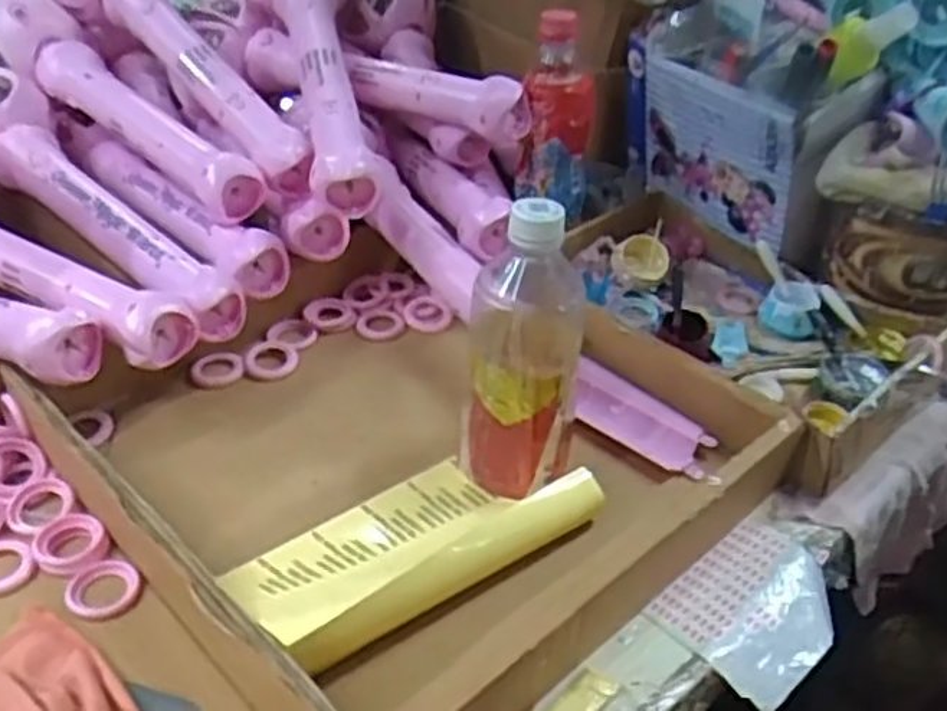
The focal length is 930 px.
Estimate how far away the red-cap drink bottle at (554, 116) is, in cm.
75.2
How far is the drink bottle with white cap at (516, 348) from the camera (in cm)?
55.4
